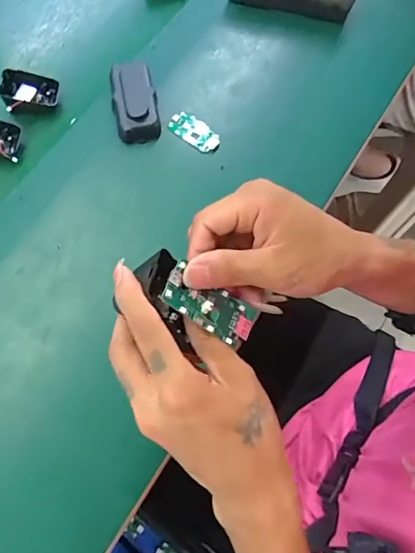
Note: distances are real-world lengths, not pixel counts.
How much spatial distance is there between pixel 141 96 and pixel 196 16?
0.179 m

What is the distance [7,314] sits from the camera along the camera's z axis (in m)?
0.423

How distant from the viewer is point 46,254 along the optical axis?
1.462 ft

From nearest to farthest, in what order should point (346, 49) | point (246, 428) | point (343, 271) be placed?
point (246, 428)
point (343, 271)
point (346, 49)

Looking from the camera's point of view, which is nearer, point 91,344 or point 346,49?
point 91,344

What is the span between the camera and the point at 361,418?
0.501 m

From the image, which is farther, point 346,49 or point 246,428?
point 346,49

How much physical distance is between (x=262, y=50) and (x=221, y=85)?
0.277ft

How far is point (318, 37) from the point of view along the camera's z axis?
61.0 cm

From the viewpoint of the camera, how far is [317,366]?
628 millimetres

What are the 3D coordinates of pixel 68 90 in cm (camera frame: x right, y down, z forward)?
(-22.3, -29.3, 64.9)

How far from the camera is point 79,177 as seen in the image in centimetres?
49.2

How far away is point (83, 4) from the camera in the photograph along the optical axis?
0.594 m

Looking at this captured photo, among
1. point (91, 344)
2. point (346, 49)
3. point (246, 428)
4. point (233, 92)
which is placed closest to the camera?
point (246, 428)

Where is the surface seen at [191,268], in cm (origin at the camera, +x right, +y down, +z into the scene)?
(-1.3, -0.6, 26.7)

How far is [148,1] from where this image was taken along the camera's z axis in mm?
602

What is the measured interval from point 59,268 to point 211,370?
23.9cm

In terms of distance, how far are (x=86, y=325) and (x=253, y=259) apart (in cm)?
22.6

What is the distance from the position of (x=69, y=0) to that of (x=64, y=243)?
0.391m

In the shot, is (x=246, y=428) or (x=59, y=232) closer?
(x=246, y=428)

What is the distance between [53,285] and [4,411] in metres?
0.128

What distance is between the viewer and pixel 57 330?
0.427m

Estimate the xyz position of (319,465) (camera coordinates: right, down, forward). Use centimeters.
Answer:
(10.9, 19.5, 50.2)
